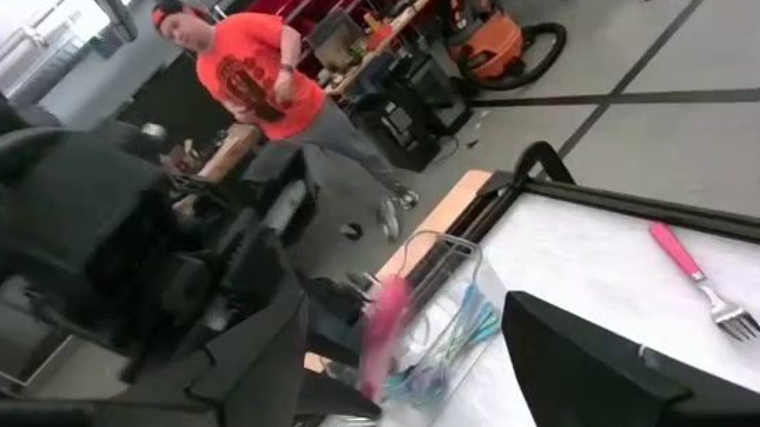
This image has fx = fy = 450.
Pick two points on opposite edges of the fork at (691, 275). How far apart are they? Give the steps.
Real size ≈ 15.7 cm
Opposite edges: (649, 231), (750, 337)
Size in the image = sqrt((750 - 649)^2 + (337 - 231)^2) = 146 px
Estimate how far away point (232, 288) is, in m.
0.188
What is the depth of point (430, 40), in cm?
314.0
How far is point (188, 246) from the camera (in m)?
0.190
